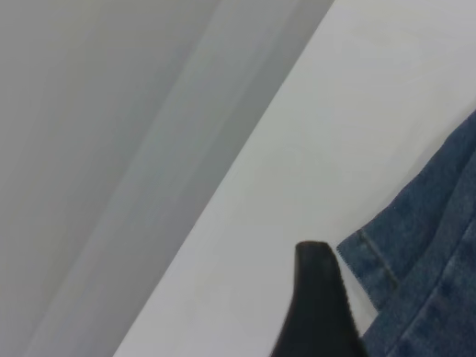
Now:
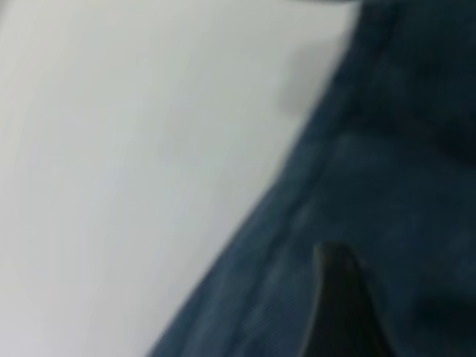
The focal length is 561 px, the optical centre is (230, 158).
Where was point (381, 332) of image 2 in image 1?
on the gripper
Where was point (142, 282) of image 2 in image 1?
out of view
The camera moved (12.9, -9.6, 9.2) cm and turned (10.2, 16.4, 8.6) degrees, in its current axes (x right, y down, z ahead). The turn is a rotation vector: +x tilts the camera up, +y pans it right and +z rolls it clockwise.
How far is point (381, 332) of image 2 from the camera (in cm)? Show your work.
Match in image 1: it moves with the camera, so can't triangulate
Estimated depth ≈ 9.1 cm
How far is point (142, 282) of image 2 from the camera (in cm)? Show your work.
Match in image 1: out of view, so can't triangulate
Estimated depth ≈ 21.8 cm
